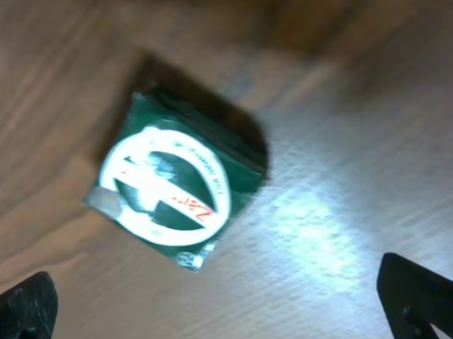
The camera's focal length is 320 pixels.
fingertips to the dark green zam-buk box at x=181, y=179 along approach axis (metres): 0.048
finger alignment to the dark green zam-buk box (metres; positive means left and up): 0.010, 0.014
